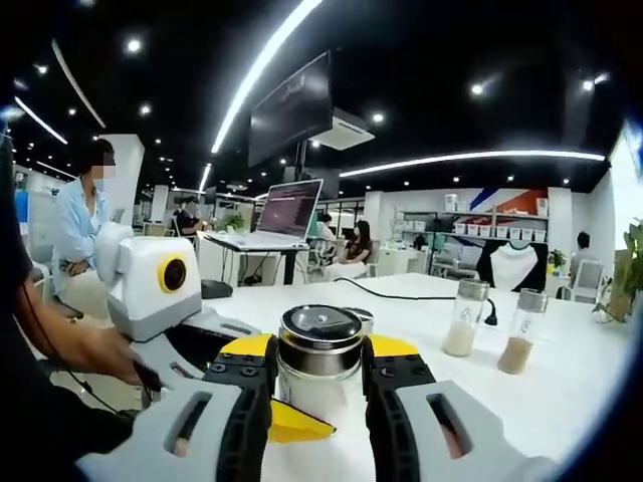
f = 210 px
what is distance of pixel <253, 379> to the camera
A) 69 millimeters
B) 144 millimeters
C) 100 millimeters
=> A
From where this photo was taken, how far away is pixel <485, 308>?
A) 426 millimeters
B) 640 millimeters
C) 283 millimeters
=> A
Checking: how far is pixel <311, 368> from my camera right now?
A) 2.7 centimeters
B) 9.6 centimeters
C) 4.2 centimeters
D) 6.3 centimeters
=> B
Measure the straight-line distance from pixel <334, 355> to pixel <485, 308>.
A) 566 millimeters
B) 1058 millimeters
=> A
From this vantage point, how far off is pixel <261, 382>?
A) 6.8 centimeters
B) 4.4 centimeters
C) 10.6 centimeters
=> A
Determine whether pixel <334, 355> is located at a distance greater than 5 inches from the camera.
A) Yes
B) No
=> B
